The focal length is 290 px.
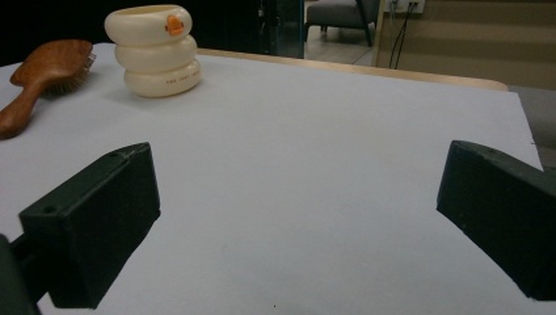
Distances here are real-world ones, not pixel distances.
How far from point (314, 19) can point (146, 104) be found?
331.6 centimetres

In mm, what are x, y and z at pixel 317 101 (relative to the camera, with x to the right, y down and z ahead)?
(48, -66, 340)

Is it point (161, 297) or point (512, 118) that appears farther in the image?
point (512, 118)

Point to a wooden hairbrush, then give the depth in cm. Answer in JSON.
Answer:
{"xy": [41, 74], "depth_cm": 37.1}

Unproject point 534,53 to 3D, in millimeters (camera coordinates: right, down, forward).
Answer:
(1008, -409, 1113)

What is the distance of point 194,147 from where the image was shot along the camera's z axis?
0.270 m

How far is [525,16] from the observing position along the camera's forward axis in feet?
3.569

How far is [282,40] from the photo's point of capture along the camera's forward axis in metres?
1.775

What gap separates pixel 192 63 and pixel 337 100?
0.201 m

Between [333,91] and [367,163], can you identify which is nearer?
[367,163]

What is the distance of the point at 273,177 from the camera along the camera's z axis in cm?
22.7

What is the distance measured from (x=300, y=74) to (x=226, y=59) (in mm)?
156

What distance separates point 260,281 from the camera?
154 millimetres

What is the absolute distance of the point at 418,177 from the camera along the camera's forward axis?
21.3 cm

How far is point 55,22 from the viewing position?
28.50 inches

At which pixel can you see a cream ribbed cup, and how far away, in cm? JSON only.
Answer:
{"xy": [156, 49], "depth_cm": 34.1}

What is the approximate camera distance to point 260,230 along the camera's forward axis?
18.4 centimetres

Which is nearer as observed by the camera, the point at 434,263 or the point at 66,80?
the point at 434,263

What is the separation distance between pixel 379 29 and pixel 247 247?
1.497 meters
